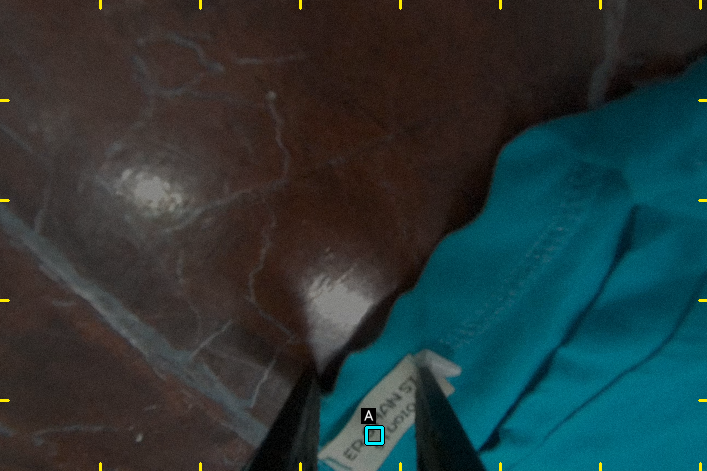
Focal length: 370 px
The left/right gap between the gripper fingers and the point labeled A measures 0.3 centimetres to the right.
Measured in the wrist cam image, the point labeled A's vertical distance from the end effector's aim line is 1.5 centimetres down.
